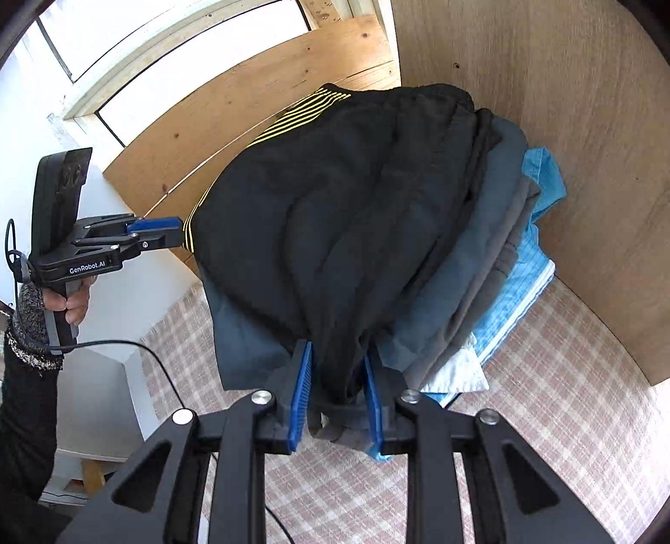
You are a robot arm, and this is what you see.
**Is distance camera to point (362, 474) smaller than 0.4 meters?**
Yes.

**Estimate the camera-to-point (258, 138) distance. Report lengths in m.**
Approximately 0.259 meters.

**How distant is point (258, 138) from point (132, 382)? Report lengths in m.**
Approximately 0.501 meters.

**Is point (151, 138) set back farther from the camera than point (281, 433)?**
Yes.

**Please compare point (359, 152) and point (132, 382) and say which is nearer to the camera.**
Point (359, 152).

